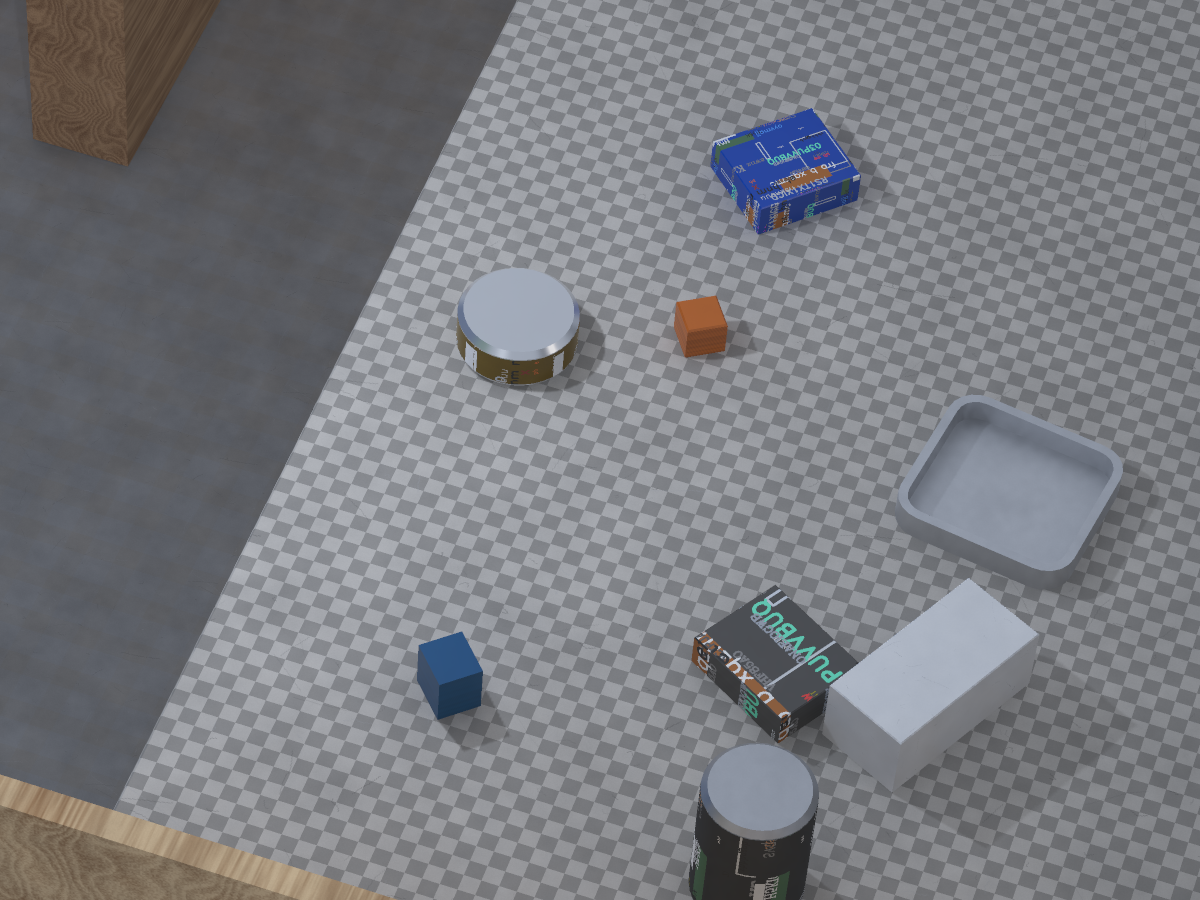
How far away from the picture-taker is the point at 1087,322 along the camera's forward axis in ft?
10.97

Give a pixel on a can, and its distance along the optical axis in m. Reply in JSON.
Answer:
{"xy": [753, 825], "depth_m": 2.917}

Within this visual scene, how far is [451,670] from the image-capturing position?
306.9 cm

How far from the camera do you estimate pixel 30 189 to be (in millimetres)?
4350

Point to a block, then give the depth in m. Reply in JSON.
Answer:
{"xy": [449, 675], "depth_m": 3.066}

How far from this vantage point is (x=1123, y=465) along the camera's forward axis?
3.26m

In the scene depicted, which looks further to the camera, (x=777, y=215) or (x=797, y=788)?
(x=777, y=215)

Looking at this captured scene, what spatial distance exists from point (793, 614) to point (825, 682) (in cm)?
5.9

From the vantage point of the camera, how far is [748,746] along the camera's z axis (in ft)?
9.70

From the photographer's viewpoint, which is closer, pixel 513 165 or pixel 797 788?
pixel 797 788

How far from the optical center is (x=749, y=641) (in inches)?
122.54

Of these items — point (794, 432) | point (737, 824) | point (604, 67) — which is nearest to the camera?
point (737, 824)

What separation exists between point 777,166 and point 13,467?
3.326 feet

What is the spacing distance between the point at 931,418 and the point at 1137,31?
0.42 meters

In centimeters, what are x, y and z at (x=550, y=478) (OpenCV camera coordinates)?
(-3.4, 1.9, 322.6)

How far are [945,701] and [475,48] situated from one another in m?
1.58

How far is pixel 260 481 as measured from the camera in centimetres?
414.6

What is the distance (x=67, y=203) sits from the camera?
4342mm

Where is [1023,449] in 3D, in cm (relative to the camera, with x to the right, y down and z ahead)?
(29.2, 0.0, 326.3)
